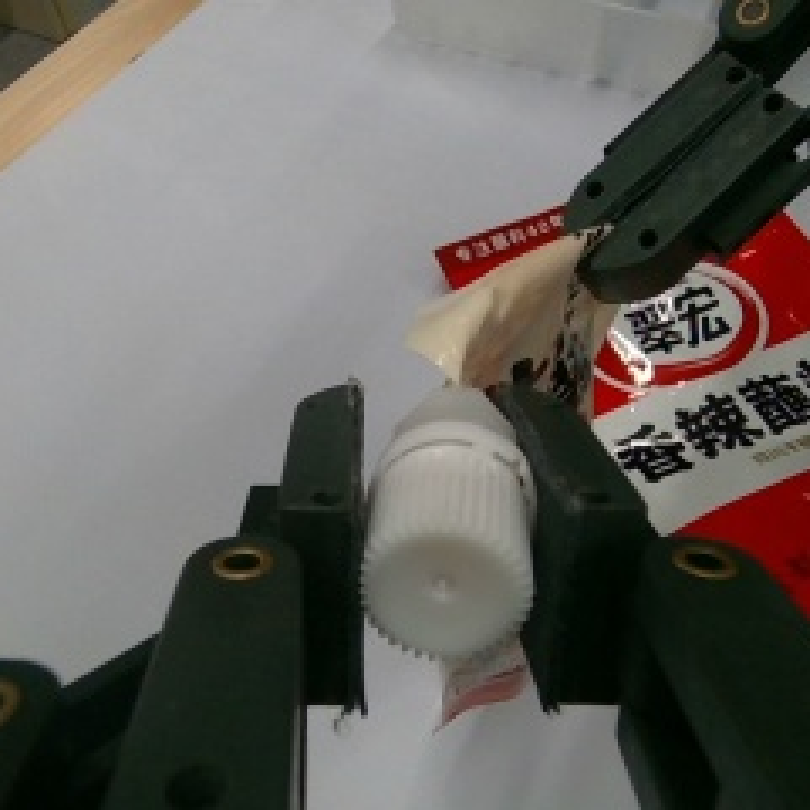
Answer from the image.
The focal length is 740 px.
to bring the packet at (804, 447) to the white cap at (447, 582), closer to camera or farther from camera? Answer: Closer.
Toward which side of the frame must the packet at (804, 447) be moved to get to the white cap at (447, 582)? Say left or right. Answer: Left.
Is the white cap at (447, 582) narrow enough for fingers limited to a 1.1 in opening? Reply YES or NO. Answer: YES.
